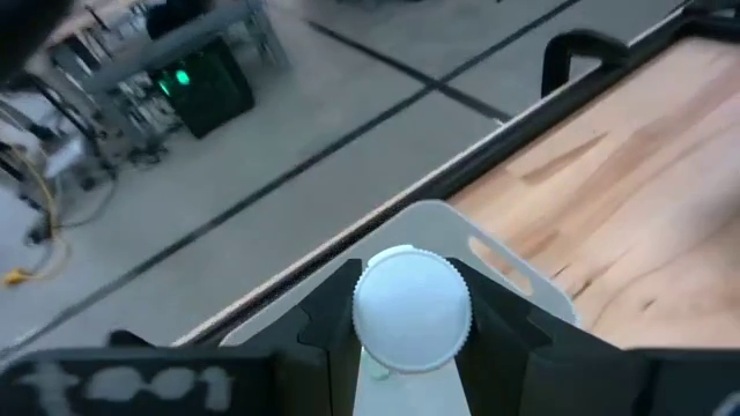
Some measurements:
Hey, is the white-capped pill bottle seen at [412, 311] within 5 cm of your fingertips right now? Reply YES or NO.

YES.

